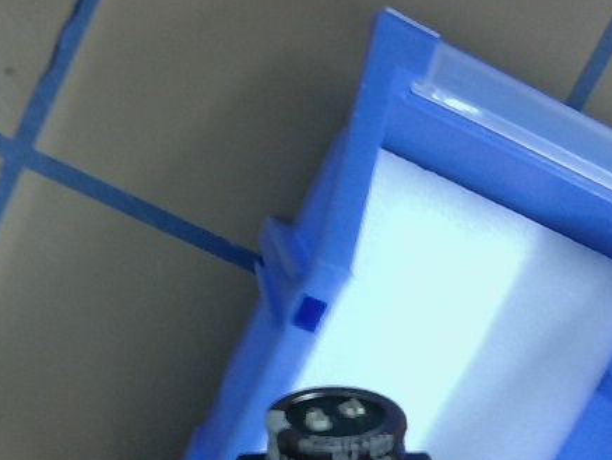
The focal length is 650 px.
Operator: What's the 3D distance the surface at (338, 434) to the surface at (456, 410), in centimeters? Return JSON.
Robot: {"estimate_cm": 24.9}
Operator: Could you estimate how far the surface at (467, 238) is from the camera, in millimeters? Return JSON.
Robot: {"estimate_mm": 337}
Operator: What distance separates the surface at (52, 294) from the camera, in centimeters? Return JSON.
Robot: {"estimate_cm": 32.1}
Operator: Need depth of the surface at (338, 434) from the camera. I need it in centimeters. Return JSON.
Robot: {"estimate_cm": 12.5}
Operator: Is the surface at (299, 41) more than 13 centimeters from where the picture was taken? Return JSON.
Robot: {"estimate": true}
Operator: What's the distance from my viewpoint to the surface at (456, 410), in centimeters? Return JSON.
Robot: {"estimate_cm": 35.4}
